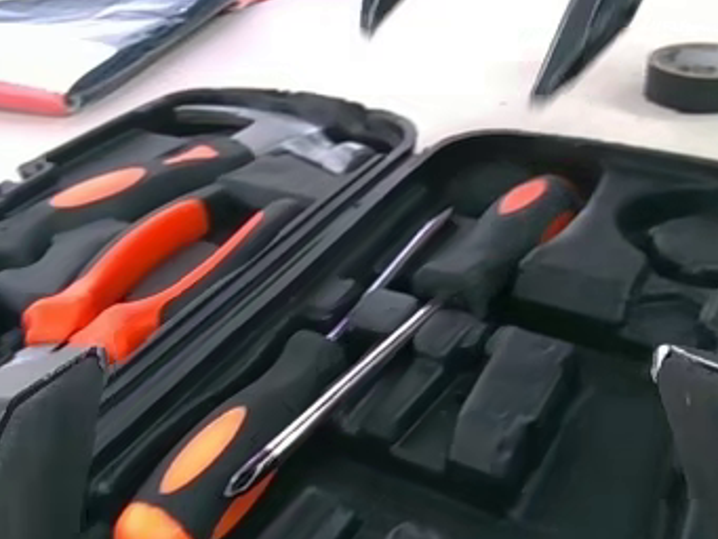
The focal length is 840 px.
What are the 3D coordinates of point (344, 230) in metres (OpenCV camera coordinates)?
(-0.005, -0.012, 0.279)

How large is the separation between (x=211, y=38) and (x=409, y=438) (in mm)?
438

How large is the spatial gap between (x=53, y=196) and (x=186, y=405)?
0.138 meters

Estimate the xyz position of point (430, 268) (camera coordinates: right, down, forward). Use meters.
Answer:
(0.022, 0.000, 0.263)

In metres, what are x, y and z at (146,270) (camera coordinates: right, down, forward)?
(-0.073, 0.001, 0.286)

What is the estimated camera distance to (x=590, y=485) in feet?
0.659

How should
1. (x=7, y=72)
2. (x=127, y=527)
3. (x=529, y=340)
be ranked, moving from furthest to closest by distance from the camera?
(x=7, y=72), (x=529, y=340), (x=127, y=527)

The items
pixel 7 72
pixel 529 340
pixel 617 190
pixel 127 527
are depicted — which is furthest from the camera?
pixel 7 72

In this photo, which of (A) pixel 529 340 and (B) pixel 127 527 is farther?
(A) pixel 529 340

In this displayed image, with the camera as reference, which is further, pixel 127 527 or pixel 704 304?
pixel 704 304

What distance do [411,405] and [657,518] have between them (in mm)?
65

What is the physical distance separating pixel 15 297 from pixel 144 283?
4.2cm

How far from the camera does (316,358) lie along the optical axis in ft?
0.757

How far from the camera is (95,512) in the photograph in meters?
0.195

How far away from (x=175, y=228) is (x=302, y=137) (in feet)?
0.279

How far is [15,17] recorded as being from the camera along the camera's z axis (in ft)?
1.786

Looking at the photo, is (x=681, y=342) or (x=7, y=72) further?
(x=7, y=72)

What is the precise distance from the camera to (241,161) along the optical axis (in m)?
0.346

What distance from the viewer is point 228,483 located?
0.194 metres

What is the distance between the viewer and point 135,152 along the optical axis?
361mm

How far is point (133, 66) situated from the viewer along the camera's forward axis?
0.525m

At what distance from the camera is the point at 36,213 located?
309 millimetres

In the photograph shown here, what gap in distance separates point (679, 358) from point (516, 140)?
241 mm
